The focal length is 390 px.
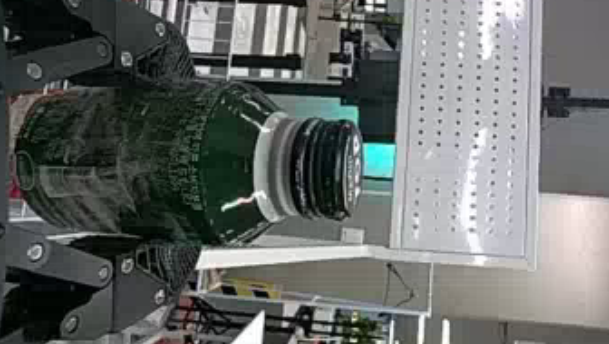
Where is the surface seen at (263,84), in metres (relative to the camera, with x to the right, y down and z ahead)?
(-0.152, -0.336, 1.510)

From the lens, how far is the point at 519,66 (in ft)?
1.682

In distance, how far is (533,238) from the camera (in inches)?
19.49

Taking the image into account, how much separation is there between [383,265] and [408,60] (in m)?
1.714

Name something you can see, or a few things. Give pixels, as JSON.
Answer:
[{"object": "dark green bottle", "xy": [156, 160]}]

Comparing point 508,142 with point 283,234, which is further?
point 283,234

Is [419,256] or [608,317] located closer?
[419,256]

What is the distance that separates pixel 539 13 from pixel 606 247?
1.989m

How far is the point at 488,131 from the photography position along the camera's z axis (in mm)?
512

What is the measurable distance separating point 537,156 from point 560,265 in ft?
6.107

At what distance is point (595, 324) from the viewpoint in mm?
1901

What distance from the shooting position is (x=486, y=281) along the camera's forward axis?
79.67 inches

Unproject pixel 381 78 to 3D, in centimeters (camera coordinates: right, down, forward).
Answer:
(30.3, -36.6, 151.0)

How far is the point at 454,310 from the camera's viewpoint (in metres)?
2.043

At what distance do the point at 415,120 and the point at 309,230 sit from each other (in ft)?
5.577

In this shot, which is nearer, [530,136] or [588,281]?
[530,136]

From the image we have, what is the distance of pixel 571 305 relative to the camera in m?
1.932

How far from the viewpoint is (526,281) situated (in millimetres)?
1985
